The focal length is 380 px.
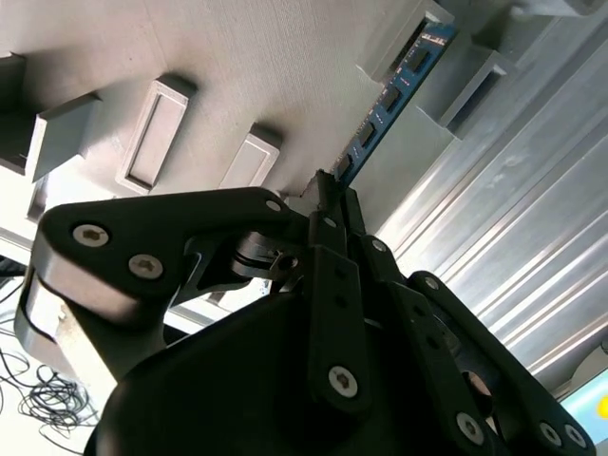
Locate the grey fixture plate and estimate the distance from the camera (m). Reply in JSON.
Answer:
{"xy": [229, 66], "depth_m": 0.171}

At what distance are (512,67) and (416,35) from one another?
4.1 centimetres

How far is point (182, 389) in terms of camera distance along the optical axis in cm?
6.0

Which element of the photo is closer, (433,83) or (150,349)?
(150,349)

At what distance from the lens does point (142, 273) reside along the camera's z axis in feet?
0.24

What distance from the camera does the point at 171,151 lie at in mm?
193

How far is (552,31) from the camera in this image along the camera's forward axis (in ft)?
0.55

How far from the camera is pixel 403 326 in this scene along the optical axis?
88 millimetres

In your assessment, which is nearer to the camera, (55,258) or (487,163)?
(55,258)

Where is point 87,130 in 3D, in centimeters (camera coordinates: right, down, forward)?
(-10.7, -4.7, 18.6)

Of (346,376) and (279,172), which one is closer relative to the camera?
(346,376)

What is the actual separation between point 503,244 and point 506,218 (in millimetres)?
18

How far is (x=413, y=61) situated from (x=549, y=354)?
0.836 ft

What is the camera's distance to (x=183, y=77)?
174 mm

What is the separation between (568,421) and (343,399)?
64 millimetres

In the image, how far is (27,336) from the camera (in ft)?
0.28

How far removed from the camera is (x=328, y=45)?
0.17m

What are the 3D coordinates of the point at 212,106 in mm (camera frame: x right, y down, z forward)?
(-44, -57, 181)
